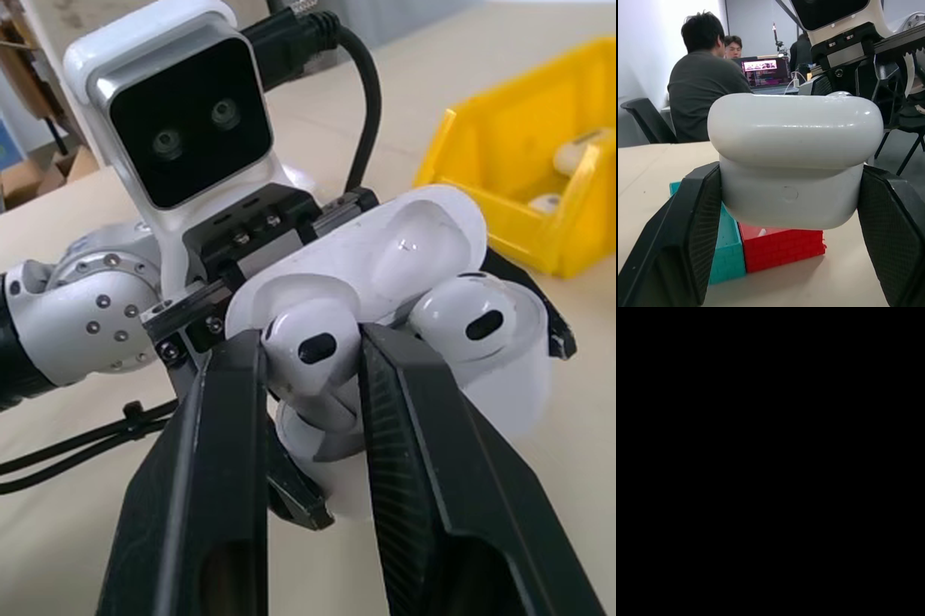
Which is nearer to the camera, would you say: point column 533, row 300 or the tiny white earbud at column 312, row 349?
the tiny white earbud at column 312, row 349

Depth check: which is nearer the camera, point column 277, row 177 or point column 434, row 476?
point column 434, row 476

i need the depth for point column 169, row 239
approx. 180 mm

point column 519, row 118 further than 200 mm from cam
yep

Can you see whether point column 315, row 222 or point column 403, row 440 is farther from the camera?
point column 315, row 222

